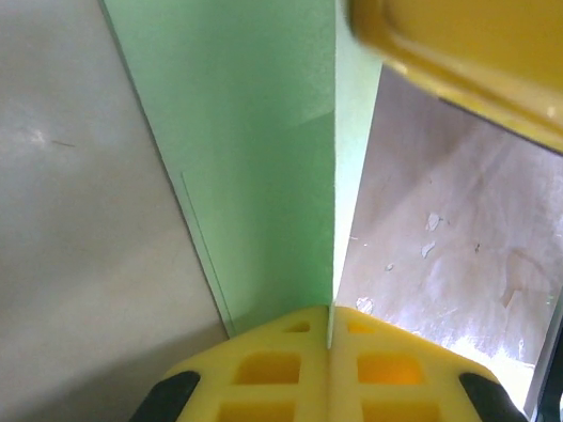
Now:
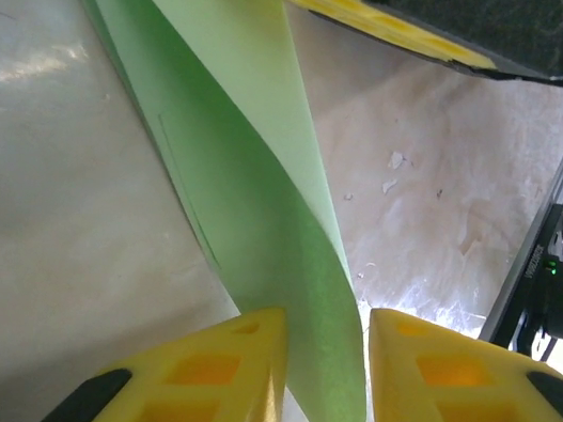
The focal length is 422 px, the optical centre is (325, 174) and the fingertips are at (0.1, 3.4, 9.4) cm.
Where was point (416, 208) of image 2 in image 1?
[455, 267]
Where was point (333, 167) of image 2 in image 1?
[373, 238]
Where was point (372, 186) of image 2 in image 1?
[411, 252]
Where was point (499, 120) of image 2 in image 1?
[528, 163]
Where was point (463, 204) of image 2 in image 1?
[500, 255]
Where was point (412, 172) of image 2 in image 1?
[449, 231]
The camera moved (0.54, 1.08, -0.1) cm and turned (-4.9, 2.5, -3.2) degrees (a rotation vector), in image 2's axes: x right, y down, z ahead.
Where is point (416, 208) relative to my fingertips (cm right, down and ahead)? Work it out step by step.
Same point in image 1: (455, 267)
Lens distortion: small
Without the rotation = (455, 267) rotated by (4.9, -2.5, 3.2) degrees = (429, 235)
Parallax in y = 235 - 208 = 27 px
Pixels from centre = 235 - 174 = 61 px
Depth = (focal length × move down - pixels from centre × move ahead) / parallax = (422 × 1.08 - 61 × (-0.1)) / 27 = (455.76 - (-6.1)) / 27 = 461.86 / 27 = 17.1 cm
Right of the camera = (x - centre x) × depth / focal length = (416 - 325) × 17.1 / 422 = 3.7 cm
Down from the camera = (y - centre y) × depth / focal length = (208 - 174) × 17.1 / 422 = 1.4 cm
Offset = (right, down, depth) - fingertips = (3.7, 1.4, 17.1) - (0.1, 3.4, 9.4) = (3.6, -2.0, 7.7) cm
Between the fingers? no
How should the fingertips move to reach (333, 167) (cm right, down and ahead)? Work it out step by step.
Same point in image 1: (373, 238)
Lens distortion: small
Without the rotation = (373, 238) rotated by (4.9, -2.5, 3.2) degrees = (351, 203)
Parallax in y = 203 - 167 = 36 px
Pixels from centre = 203 - 174 = 29 px
Depth = (focal length × move down - pixels from centre × move ahead) / parallax = (422 × 1.08 - 29 × (-0.1)) / 36 = (455.76 - (-2.9)) / 36 = 458.66 / 36 = 12.7 cm
Right of the camera = (x - centre x) × depth / focal length = (333 - 325) × 12.7 / 422 = 0.2 cm
Down from the camera = (y - centre y) × depth / focal length = (167 - 174) × 12.7 / 422 = -0.2 cm
Offset = (right, down, depth) - fingertips = (0.2, -0.2, 12.7) - (0.1, 3.4, 9.4) = (0.1, -3.6, 3.3) cm
Between the fingers? no
